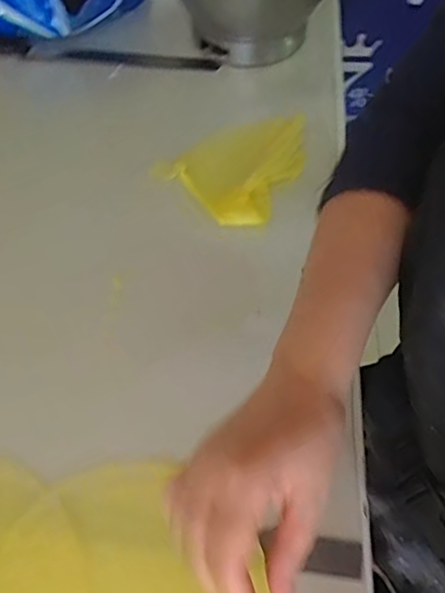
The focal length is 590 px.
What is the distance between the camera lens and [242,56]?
2.527ft

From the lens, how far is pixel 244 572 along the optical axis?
10.85 inches

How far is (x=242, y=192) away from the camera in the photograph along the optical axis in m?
0.622

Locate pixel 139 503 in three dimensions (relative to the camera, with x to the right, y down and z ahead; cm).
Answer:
(-6.3, 15.6, 42.8)

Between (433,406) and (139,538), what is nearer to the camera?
(433,406)

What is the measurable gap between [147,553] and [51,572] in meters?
0.070

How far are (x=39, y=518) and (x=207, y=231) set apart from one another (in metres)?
0.309

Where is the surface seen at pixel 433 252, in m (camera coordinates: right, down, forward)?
(0.105, -0.021, 0.300)

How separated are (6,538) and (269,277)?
0.347m

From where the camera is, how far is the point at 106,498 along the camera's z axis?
0.432 metres

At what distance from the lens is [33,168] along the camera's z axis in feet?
2.503

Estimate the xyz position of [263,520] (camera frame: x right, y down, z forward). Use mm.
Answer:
(20, 110, 280)

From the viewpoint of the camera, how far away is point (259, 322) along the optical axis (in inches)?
25.02

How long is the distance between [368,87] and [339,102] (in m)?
0.774

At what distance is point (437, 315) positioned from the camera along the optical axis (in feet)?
0.999

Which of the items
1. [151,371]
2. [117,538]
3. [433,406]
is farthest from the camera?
[151,371]

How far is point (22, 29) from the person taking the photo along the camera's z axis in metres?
0.735

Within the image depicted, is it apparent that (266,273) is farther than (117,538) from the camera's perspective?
Yes

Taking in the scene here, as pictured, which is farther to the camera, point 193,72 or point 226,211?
point 193,72

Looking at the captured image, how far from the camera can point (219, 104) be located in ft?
2.490

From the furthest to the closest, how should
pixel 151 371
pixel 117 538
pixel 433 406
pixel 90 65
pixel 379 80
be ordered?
pixel 379 80, pixel 90 65, pixel 151 371, pixel 117 538, pixel 433 406

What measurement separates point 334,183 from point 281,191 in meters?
0.222

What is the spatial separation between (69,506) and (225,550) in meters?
0.193
